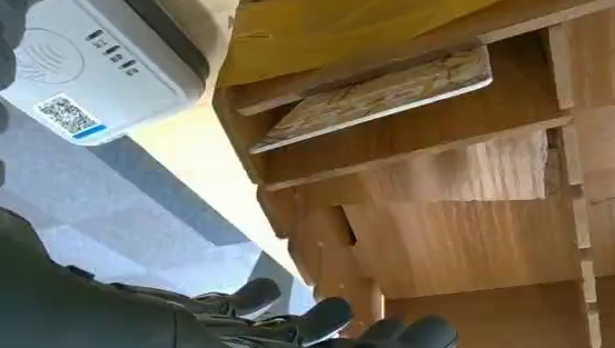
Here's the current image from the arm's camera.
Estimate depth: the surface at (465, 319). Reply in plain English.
The depth of the surface at (465, 319) is 0.238 meters.

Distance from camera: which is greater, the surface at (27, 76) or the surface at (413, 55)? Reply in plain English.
When the surface at (27, 76) and the surface at (413, 55) are compared by camera distance, the farther is the surface at (27, 76).

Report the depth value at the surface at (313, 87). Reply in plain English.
The surface at (313, 87) has a depth from the camera of 0.153 meters.

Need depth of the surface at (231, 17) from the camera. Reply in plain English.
The distance between the lens and the surface at (231, 17) is 0.222 meters.

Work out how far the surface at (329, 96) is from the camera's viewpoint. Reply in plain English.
The range from the camera to the surface at (329, 96) is 0.145 meters.

